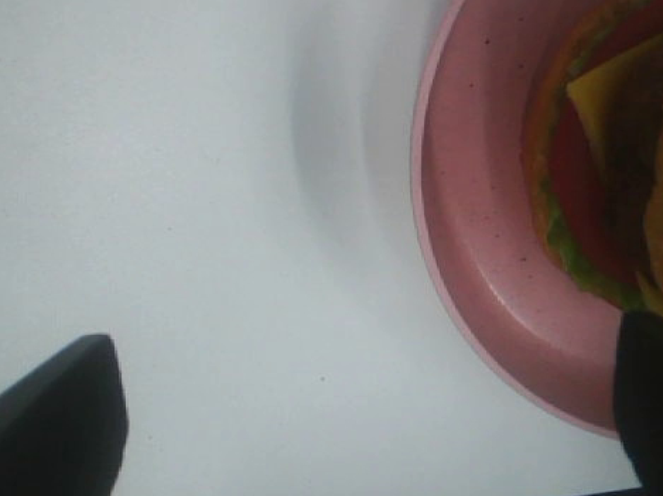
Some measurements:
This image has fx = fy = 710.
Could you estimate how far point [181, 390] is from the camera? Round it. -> 0.25 m
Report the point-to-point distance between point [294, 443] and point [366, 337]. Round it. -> 0.05 m
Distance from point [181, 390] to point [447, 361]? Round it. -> 0.09 m
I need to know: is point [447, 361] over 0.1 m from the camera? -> yes
